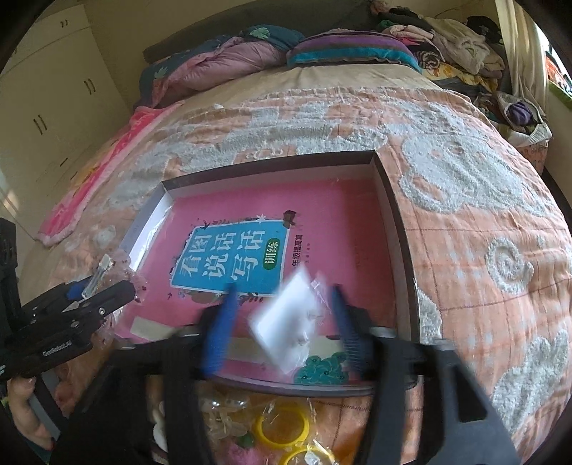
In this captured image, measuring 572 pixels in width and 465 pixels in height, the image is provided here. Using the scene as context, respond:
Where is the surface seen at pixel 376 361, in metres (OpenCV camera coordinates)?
(0.034, 0.046, 0.066)

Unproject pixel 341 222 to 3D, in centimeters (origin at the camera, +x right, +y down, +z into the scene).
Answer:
(5.7, -1.2, 21.2)

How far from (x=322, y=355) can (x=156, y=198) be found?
0.296m

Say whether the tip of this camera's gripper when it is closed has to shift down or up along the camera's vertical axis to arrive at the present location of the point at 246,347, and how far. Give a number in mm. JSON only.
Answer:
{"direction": "down", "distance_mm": 52}

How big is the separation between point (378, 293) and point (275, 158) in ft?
0.609

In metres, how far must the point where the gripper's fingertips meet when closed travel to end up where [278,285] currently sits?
0.056

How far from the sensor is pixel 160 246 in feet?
0.838

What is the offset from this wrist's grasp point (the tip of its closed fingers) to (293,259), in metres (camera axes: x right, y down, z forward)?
(0.007, -0.014, 0.066)

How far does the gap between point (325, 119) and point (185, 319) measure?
0.397 meters

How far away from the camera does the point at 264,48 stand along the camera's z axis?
83.4cm

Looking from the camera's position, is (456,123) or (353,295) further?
(456,123)

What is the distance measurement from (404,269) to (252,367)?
13.3cm

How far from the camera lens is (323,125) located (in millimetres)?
347

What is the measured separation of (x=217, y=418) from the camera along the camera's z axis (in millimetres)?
111

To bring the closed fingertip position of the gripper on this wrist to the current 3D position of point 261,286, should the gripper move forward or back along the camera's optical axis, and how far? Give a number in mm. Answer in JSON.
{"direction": "forward", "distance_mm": 59}

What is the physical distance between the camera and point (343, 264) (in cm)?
18.3

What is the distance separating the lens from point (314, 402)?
0.123 m

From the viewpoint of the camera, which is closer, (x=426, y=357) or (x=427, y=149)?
(x=426, y=357)

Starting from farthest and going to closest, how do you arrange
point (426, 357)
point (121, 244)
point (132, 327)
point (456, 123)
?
point (456, 123) > point (121, 244) > point (132, 327) > point (426, 357)

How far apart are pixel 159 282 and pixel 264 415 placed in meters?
0.179

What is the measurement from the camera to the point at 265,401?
12.8 centimetres

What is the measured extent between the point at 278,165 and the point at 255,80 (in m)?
0.836

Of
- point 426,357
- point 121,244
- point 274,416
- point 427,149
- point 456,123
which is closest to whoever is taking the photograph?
point 426,357

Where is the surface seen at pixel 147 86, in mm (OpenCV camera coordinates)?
(-820, -885, 892)

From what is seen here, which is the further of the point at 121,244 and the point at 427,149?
the point at 427,149

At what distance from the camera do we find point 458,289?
0.457ft

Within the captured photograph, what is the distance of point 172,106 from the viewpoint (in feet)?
2.957
